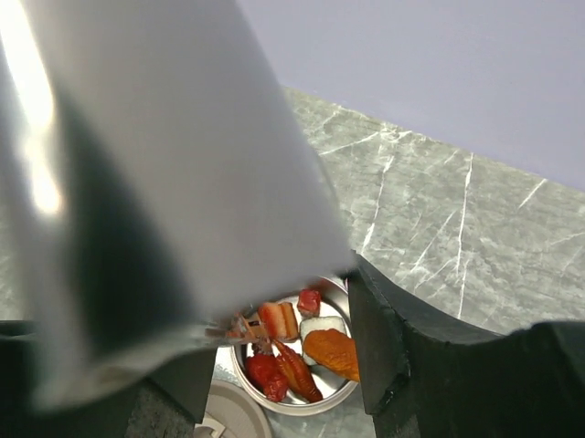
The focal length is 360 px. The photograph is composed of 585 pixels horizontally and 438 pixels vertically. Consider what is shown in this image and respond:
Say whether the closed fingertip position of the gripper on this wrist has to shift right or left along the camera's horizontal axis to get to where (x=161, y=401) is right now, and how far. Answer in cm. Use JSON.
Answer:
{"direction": "left", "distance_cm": 2.5}

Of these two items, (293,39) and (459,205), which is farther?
(293,39)

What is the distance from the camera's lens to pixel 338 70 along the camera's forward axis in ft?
1.617

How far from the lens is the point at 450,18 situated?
376mm

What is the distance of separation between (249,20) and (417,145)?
0.968 feet

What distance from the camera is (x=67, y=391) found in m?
0.053

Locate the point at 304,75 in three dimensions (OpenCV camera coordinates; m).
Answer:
(0.008, -0.208, 0.526)

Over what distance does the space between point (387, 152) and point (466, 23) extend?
0.547 ft

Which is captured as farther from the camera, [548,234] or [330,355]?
[548,234]

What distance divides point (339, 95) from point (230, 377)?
396 millimetres

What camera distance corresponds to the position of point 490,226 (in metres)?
0.409

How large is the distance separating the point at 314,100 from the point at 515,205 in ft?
0.992

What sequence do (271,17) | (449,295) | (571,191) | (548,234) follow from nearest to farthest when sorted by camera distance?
(449,295), (548,234), (571,191), (271,17)

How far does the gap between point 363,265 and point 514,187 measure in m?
0.400

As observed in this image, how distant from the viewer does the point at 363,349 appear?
0.362 ft

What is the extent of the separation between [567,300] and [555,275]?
2.8 centimetres

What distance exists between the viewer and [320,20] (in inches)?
17.80

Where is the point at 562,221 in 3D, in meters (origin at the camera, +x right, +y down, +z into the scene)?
(0.306, 0.005, 0.413)

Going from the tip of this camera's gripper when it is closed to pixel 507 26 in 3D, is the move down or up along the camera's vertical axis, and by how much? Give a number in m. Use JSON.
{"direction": "up", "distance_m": 0.210}

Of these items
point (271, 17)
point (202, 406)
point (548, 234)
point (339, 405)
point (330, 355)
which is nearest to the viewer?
point (202, 406)

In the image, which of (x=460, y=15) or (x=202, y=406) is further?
(x=460, y=15)

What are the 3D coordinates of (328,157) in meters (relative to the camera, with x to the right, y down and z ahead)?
(0.038, -0.078, 0.470)

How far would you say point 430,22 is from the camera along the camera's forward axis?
0.390 m

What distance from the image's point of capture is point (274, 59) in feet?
1.751

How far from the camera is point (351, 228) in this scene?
41.0cm

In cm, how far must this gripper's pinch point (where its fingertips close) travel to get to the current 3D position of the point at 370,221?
28.1

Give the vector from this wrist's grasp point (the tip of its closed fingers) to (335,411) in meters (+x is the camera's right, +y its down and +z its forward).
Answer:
(0.037, 0.150, 0.160)
